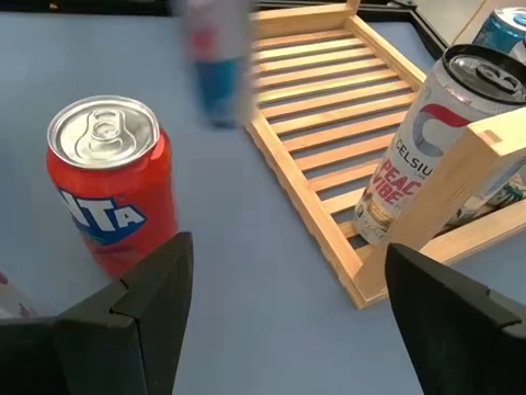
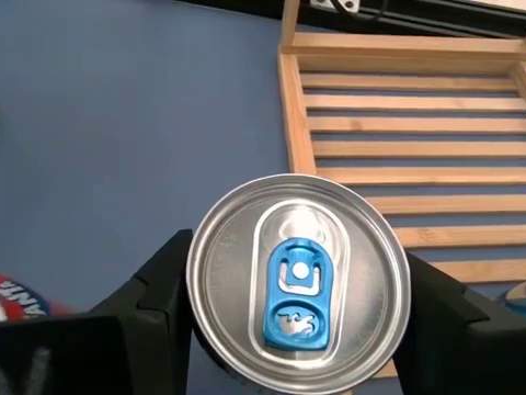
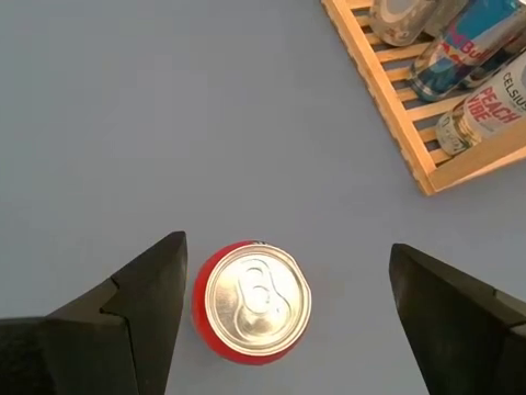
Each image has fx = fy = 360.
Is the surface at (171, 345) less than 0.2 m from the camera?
Yes
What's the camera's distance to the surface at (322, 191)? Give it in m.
Approx. 0.343 m
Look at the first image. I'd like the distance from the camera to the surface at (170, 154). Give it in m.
Approx. 0.199 m
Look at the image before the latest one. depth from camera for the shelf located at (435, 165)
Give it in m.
Approx. 0.291 m
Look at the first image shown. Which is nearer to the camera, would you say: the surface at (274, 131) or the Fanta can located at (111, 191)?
The Fanta can located at (111, 191)
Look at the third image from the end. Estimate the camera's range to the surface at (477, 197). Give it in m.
Approx. 0.290 m
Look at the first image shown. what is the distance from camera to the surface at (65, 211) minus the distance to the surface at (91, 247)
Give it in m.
Approx. 0.066 m
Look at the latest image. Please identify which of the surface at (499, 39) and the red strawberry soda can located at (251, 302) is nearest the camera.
The red strawberry soda can located at (251, 302)
